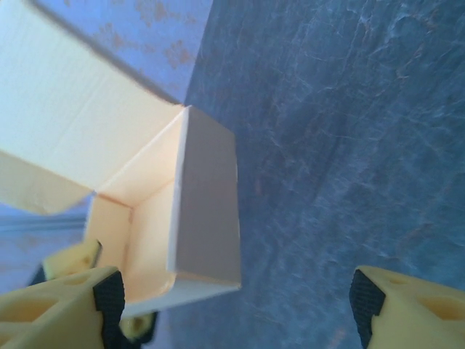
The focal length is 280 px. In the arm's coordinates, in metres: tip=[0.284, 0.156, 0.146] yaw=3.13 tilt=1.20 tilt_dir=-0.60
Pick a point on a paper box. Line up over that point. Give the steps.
Paper box: pixel (84, 130)
Where the gripper would land: (462, 247)
Offset right in the picture ≈ -0.133 m
Offset up in the picture ≈ 0.074 m
Picture right, in the arm's axes = (cos(yaw), sin(yaw)) = (cos(3.13), sin(3.13)) = (-1.000, 0.012)
Picture up, in the arm's axes = (-sin(yaw), cos(yaw)) = (-0.012, -1.000)
Move = offset right × picture right + offset up × picture up = -0.133 × (-1.000, 0.012) + 0.074 × (-0.012, -1.000) = (0.132, -0.076) m
Goal = tip + move = (0.284, 0.156) + (0.132, -0.076) = (0.416, 0.080) m
Distance to move = √(0.132² + (-0.076)²) = 0.152 m
Lined up to begin with (within 0.02 m)? 0.152 ≥ 0.02, so no
